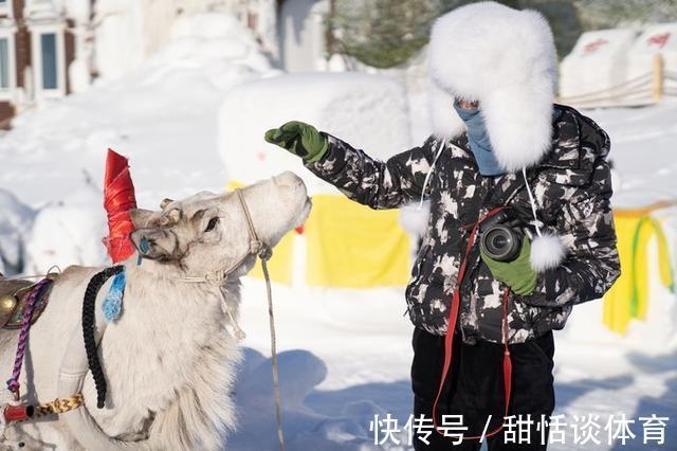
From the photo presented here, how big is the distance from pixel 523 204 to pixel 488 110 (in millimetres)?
304

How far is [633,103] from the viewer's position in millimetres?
16969

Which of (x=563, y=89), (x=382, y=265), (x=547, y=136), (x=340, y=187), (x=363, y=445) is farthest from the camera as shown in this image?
(x=563, y=89)

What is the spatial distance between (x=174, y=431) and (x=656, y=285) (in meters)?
4.71

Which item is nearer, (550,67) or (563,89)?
(550,67)

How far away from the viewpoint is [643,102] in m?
16.9

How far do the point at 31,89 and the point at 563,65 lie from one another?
1353cm

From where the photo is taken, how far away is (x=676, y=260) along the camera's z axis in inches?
251

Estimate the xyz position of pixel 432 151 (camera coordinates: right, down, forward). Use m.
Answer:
(0.31, -0.25, 2.91)

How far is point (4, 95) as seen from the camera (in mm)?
22938

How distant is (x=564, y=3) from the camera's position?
21.5 meters

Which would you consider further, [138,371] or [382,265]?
[382,265]

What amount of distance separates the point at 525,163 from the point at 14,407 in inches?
64.6

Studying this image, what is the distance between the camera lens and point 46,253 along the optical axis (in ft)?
22.9

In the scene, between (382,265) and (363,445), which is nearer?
(363,445)

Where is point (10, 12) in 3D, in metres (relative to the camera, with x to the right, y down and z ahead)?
(-8.64, -5.61, 22.97)

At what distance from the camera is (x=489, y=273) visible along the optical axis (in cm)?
263

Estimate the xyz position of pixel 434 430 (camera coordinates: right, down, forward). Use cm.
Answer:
(31, 66, 281)

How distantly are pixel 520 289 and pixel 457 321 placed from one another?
0.26 m

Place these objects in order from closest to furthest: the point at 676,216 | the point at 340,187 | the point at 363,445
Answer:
1. the point at 340,187
2. the point at 363,445
3. the point at 676,216

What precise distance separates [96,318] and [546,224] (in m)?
1.36

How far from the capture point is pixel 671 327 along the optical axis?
645 centimetres

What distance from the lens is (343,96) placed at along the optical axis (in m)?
7.82
